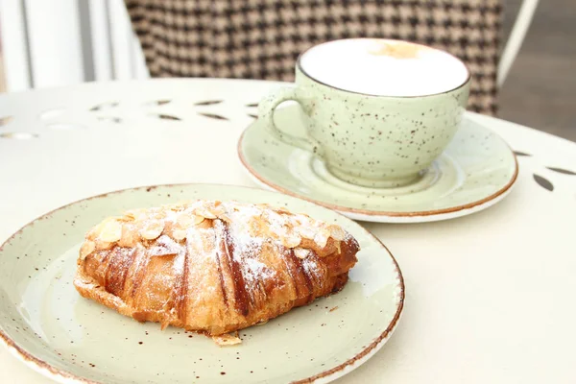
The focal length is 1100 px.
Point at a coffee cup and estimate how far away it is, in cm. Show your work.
Location: (373, 108)
Opposite edges: (258, 111), (466, 104)
Span in the image = √((466 - 258)² + (111 - 104)²) = 208 px
Physical span ≈ 12.3 cm
Depth = focal length · physical span / span in the image = 1100 · 12.3 / 208 = 65.0 cm
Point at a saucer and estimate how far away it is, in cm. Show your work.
Location: (415, 202)
Opposite edges: (242, 163), (513, 182)
Span in the image = √((513 - 242)² + (182 - 163)²) = 272 px
Physical span ≈ 16.5 cm
Depth = focal length · physical span / span in the image = 1100 · 16.5 / 272 = 66.7 cm
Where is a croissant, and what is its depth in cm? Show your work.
Location: (212, 263)
Opposite edges: (78, 269), (356, 259)
Span in the image = √((356 - 78)² + (269 - 259)²) = 278 px
Physical span ≈ 13.3 cm
Depth = focal length · physical span / span in the image = 1100 · 13.3 / 278 = 52.6 cm
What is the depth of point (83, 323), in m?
0.521
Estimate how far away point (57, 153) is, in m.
0.689
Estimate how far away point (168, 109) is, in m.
0.758
